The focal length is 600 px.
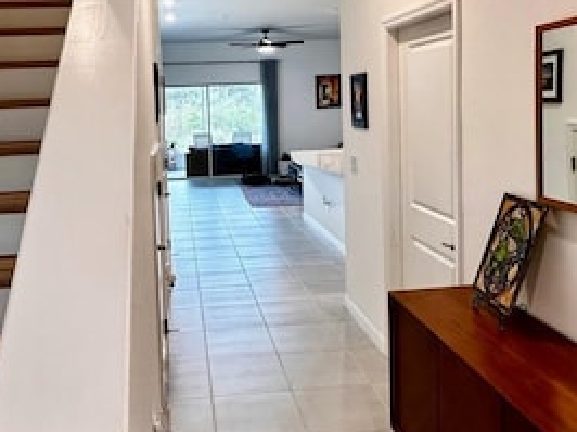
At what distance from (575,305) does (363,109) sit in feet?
6.89

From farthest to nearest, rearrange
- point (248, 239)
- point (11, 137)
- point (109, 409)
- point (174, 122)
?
point (174, 122)
point (248, 239)
point (11, 137)
point (109, 409)

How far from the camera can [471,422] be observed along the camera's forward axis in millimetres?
1896

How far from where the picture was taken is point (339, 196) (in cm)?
626

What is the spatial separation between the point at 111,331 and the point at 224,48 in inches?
424

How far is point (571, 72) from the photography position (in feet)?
5.89

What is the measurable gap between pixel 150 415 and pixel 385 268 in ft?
6.61

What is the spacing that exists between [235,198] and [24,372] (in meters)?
8.52

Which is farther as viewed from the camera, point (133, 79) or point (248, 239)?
point (248, 239)

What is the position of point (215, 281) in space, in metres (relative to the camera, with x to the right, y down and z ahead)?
(-0.64, 0.52, 5.20)

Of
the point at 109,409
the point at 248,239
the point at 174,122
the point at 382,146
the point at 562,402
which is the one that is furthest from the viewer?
the point at 174,122

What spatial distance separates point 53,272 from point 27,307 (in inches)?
3.1

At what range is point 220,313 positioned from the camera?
445 centimetres

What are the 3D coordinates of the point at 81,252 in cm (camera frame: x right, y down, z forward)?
(-37, 6, 106)

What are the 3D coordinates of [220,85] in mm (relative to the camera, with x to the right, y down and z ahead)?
(-1350, -2543, 11353)

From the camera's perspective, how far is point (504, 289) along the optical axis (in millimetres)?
2156

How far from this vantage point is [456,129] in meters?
2.62

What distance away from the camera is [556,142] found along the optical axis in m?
1.91

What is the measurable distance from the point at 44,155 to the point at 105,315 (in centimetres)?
44

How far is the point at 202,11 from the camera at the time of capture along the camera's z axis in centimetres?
717

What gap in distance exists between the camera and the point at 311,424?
2999mm

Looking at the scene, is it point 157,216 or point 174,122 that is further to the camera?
point 174,122

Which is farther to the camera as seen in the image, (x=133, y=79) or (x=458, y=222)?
(x=458, y=222)
